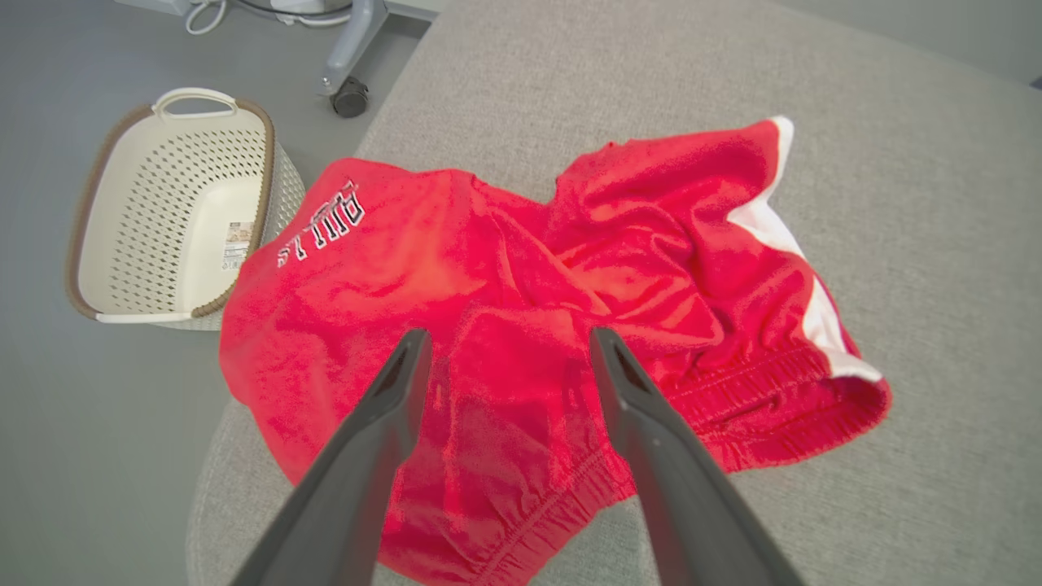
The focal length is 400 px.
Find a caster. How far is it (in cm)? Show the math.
Position in the image: (349, 96)
Opposite edges: (338, 114), (365, 85)
Apparent span = sqrt((365 - 338)^2 + (114 - 85)^2) = 40 px
Physical span: about 6.9 cm
Depth = focal length * physical span / apparent span = 400 * 6.9 / 40 = 69.0 cm
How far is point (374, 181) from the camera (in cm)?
21.2
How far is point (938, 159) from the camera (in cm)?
21.9
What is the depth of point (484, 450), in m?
0.14
